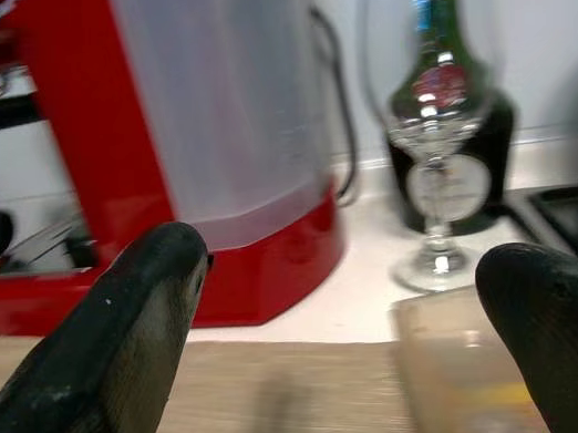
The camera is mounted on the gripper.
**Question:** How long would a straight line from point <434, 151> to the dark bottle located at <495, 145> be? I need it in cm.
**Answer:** 7.2 cm

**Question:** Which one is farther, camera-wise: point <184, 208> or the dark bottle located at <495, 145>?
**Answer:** the dark bottle located at <495, 145>

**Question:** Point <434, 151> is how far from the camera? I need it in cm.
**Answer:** 26.0 cm

